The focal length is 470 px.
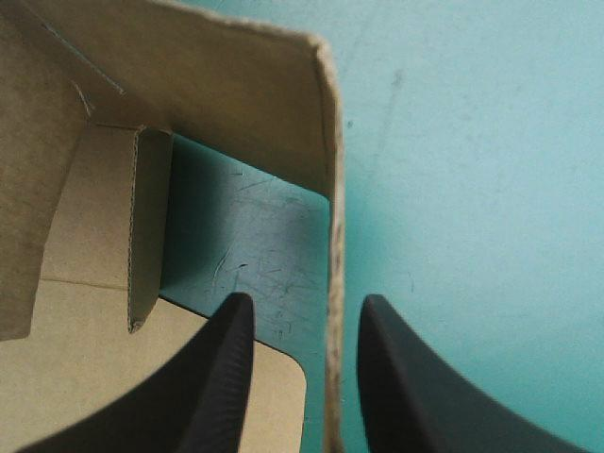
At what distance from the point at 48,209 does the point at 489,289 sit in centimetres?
26.4

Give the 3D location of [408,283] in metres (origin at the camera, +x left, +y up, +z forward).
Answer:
(-0.064, -0.047, 0.278)

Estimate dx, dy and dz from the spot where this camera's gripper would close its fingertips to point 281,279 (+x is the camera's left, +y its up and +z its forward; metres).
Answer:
(0.013, -0.013, 0.160)

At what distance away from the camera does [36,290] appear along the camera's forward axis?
0.293 m

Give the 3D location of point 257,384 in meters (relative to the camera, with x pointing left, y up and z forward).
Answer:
(0.027, -0.110, 0.287)

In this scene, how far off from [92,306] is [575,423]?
0.297 meters

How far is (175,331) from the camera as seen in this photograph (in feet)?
0.946

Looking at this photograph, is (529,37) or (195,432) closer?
(195,432)

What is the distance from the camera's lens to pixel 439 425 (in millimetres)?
66

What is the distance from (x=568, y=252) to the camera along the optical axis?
0.271 metres

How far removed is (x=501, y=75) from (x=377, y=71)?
71mm

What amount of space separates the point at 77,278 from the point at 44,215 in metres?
0.044

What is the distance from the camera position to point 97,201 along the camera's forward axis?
11.31 inches

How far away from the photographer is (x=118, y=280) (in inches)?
11.39

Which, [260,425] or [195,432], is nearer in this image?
[195,432]

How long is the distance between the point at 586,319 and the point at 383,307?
0.220 m

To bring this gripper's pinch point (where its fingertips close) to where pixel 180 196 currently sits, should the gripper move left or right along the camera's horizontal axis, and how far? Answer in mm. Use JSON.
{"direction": "left", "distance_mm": 75}

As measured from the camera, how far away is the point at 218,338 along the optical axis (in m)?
0.093

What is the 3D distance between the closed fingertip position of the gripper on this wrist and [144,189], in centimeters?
15.4

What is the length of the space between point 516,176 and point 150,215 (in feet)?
0.687

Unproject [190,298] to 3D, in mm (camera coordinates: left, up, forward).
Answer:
(68, -58, 287)

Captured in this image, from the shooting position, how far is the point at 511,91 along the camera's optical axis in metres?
0.269

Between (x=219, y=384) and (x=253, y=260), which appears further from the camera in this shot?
(x=253, y=260)

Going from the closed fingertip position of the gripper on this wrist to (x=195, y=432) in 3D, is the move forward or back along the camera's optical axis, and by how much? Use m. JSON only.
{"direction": "back", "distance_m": 0.059}

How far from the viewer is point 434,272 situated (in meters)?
0.276
